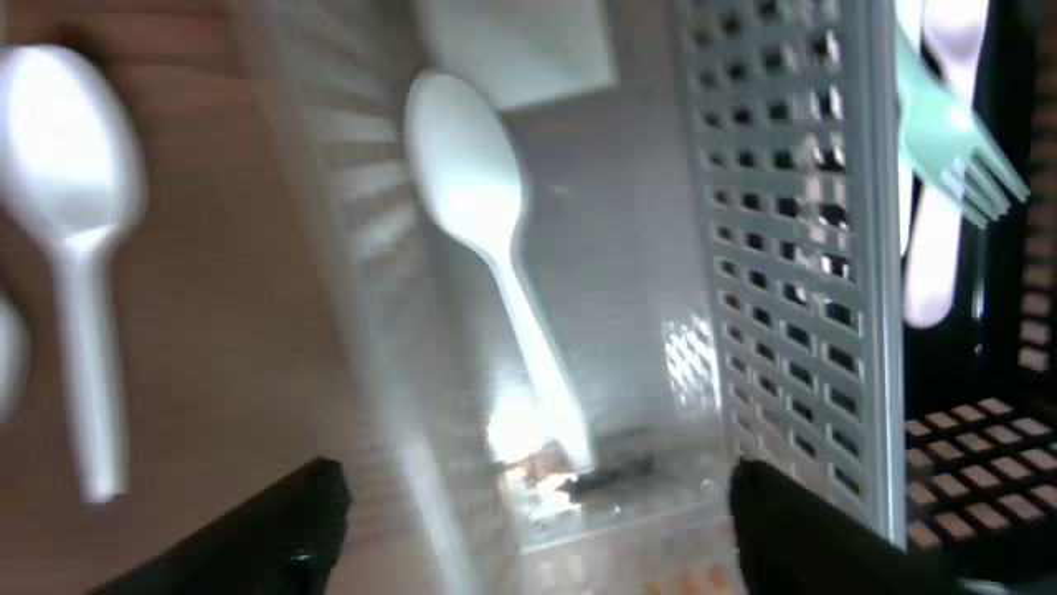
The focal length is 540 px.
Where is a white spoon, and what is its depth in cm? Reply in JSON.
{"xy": [459, 149], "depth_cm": 18.2}
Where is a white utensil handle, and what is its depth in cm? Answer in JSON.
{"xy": [545, 369], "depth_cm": 21.7}
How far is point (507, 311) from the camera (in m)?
0.211
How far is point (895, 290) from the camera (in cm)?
13.1
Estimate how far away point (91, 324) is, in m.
0.195
